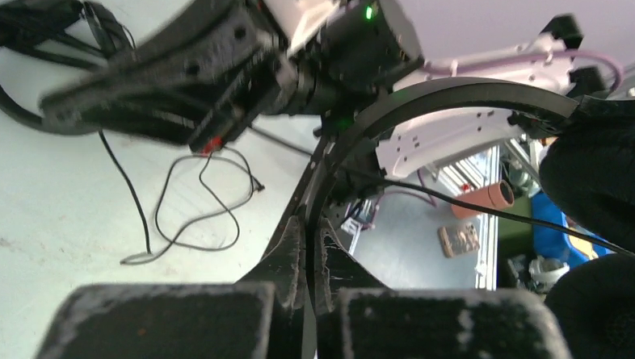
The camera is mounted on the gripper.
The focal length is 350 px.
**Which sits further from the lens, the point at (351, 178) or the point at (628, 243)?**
The point at (351, 178) is further away.

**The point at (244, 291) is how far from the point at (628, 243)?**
~15.7 cm

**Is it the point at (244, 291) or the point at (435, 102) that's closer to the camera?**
The closer one is the point at (244, 291).

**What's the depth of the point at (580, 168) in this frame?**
Roughly 12.5 cm.

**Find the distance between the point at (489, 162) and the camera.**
It's roughly 114.3 cm from the lens.

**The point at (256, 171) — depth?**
58.7 cm.

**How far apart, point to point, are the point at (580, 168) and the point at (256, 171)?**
Close to 50.3 cm.

